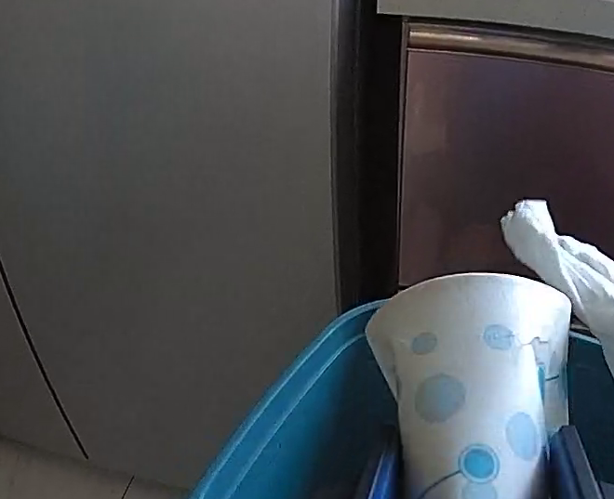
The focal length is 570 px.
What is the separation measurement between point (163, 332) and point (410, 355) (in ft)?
2.009

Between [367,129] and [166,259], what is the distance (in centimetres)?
25.9

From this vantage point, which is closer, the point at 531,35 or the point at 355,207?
the point at 531,35

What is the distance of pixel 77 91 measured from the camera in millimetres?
556

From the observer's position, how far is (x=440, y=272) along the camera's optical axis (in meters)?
0.658

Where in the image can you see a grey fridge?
(145, 68)

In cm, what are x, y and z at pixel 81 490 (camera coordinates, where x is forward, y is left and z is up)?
(93.9, 44.4, -41.6)

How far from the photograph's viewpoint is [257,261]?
1.974 ft

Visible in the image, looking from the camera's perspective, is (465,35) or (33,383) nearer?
(465,35)

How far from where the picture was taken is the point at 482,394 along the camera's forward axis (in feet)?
0.344

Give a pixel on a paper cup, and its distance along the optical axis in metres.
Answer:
[475,440], 0.099 metres

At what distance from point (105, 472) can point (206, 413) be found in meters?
0.380

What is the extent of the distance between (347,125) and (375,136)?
0.271 ft

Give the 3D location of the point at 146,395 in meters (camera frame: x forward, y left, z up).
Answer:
(0.765, 0.232, -0.193)

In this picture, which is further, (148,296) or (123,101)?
(148,296)

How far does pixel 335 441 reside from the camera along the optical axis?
0.920 feet

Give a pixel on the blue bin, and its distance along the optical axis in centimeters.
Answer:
[248, 478], 22.2 centimeters

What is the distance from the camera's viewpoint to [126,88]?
1.771 feet

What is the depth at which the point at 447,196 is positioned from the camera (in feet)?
1.993

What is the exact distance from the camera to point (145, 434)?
2.679 feet
